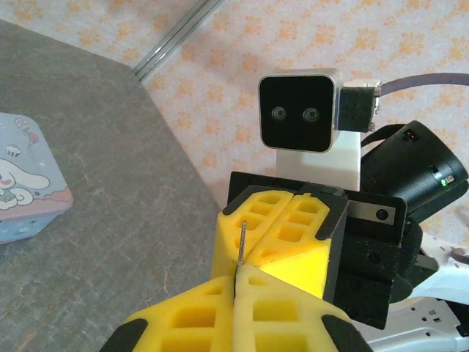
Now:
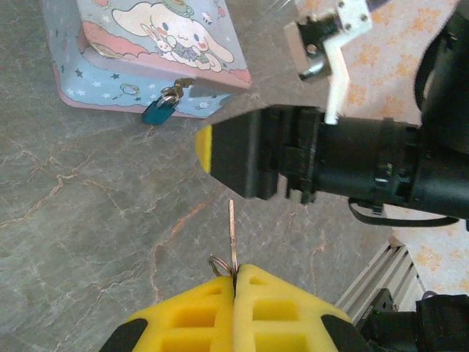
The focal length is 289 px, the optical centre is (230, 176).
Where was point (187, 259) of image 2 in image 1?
out of view
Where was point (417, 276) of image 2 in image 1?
hidden
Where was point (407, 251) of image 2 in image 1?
hidden
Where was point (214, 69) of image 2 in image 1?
[22, 203]
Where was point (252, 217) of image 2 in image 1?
[100, 322]
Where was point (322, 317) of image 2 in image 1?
on the gripper
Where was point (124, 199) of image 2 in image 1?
out of view
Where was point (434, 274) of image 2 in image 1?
hidden
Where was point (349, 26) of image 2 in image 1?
moved
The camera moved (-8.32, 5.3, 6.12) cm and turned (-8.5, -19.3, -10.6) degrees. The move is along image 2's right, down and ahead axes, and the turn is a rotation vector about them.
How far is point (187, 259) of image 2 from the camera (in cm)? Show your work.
In image 1: out of view, so can't triangulate
Depth by eye ~ 26.9 cm
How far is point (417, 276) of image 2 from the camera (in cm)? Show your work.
In image 1: hidden, so can't triangulate
Depth by eye ~ 67.6 cm
